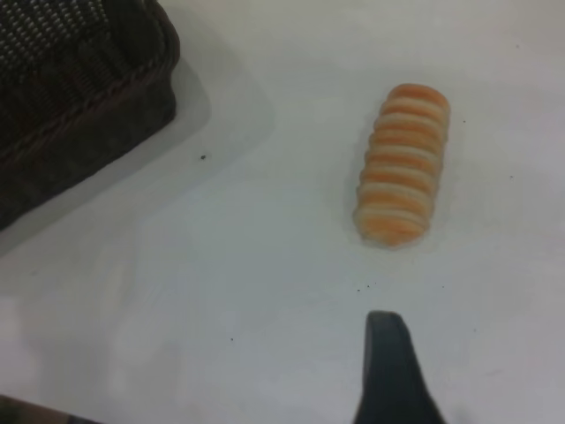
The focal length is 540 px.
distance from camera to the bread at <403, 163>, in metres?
0.437 m
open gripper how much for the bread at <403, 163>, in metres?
0.064 m
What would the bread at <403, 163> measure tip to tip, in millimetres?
144 mm
